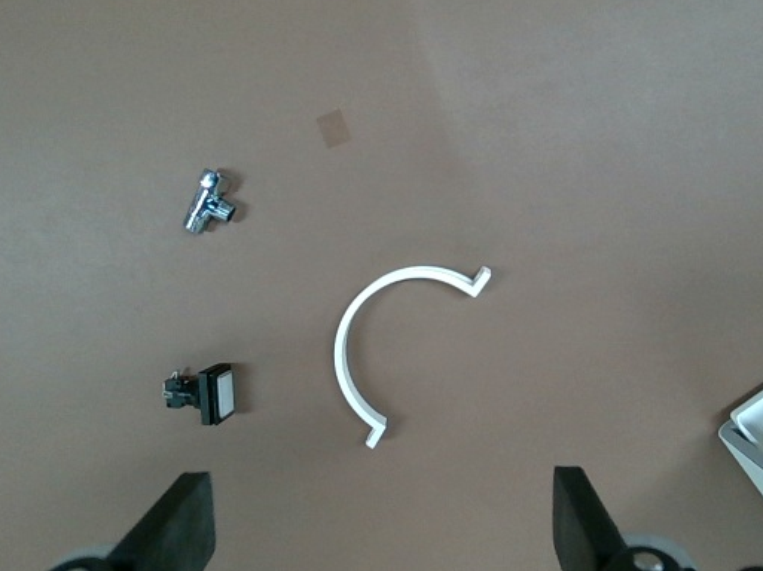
<question>Is the curved white clip to the gripper's left or to its right?</question>
<answer>Right</answer>
<question>how far ahead of the gripper tips is the curved white clip along its axis</question>
<answer>362 millimetres</answer>
<question>wrist view, fingers at the curved white clip, up or down?</question>
<answer>Up</answer>
